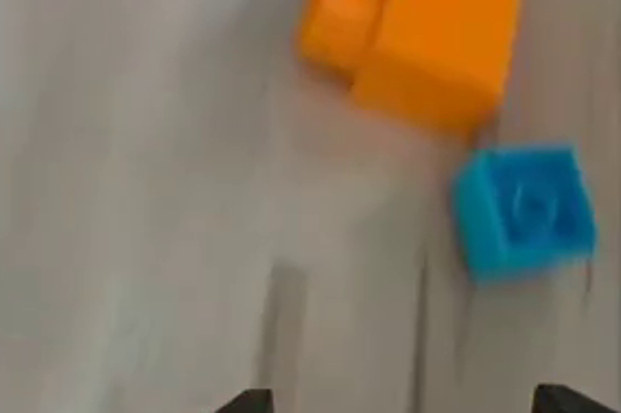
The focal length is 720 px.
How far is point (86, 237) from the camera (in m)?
0.186
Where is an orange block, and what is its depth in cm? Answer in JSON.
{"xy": [431, 7], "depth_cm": 19.5}
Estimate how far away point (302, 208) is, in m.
0.204
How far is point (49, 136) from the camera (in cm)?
18.9
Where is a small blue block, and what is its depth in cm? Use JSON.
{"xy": [523, 206], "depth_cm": 20.0}
